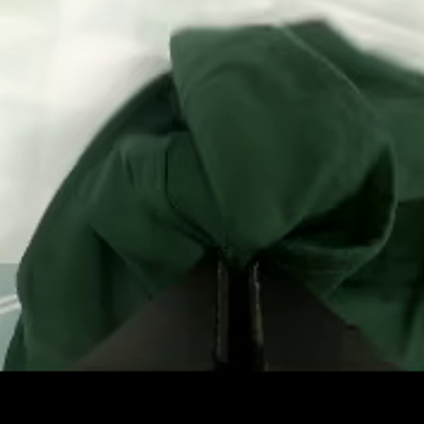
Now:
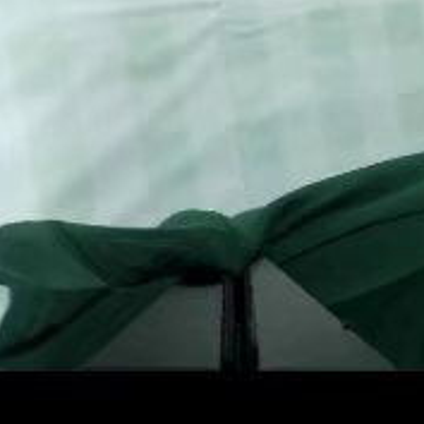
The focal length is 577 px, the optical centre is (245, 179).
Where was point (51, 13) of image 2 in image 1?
out of view
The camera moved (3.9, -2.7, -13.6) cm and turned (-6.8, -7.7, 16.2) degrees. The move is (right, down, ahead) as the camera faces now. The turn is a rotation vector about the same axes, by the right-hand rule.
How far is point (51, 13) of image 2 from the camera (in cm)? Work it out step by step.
Match in image 1: out of view, so can't triangulate
Depth ≈ 41.2 cm
